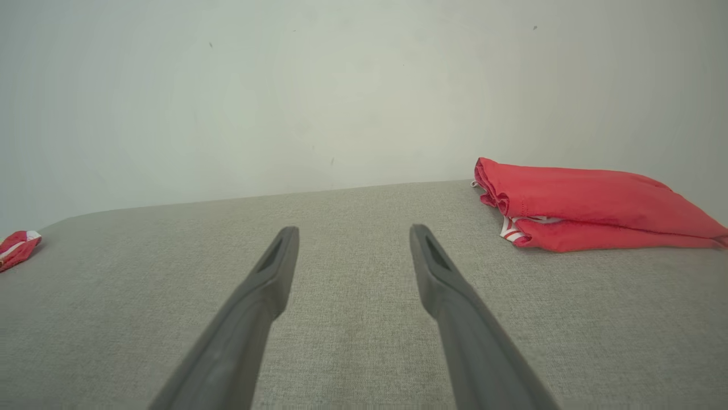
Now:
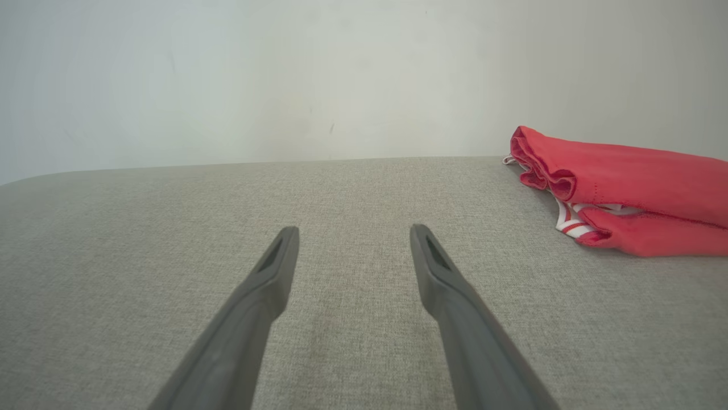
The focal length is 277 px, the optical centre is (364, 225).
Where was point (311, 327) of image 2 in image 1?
[329, 309]
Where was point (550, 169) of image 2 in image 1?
[497, 192]
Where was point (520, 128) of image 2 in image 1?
[479, 159]
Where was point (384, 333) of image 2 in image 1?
[376, 310]
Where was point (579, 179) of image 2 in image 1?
[511, 199]
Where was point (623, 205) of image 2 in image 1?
[547, 216]
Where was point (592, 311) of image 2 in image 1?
[515, 289]
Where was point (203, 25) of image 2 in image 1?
[223, 85]
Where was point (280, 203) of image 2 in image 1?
[297, 228]
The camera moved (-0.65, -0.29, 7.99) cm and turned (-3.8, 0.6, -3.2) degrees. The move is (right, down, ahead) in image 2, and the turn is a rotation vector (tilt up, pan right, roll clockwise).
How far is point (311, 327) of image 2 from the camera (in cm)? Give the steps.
Match in image 1: (329, 309)
Lens distortion: small
Without the rotation = (329, 309) rotated by (3.8, -0.6, 3.2) degrees = (323, 287)
Parallax in y = 287 - 327 = -40 px
Pixels from centre = 287 - 225 = 62 px
Depth = (focal length * move down - pixels from centre * move ahead) / parallax = (277 * (-0.29) - 62 * 7.99) / (-40) = (-80.33 - 495.38) / (-40) = -575.71 / (-40) = 14.4 cm
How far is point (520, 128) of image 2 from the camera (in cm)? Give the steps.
Match in image 1: (479, 159)
Lens distortion: small
Without the rotation = (479, 159) rotated by (3.8, -0.6, 3.2) degrees = (482, 146)
Parallax in x = 482 - 520 = -38 px
Pixels from centre = 482 - 364 = 118 px
Depth = (focal length * move right - pixels from centre * move ahead) / parallax = (277 * (-0.65) - 118 * 7.99) / (-38) = (-180.05 - 942.82) / (-38) = -1122.87 / (-38) = 29.5 cm
